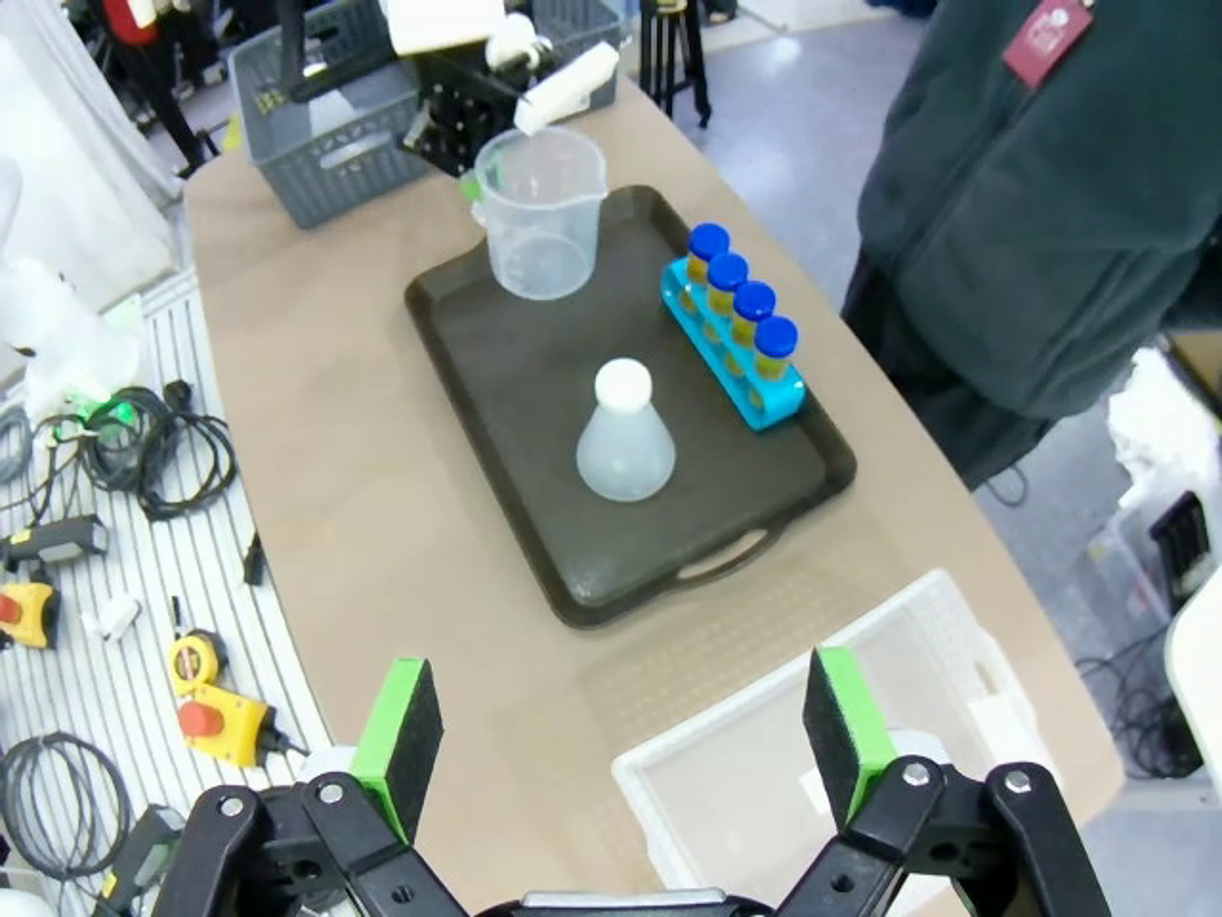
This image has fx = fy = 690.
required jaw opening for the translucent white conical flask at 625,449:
0.064 meters
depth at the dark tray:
0.645 meters
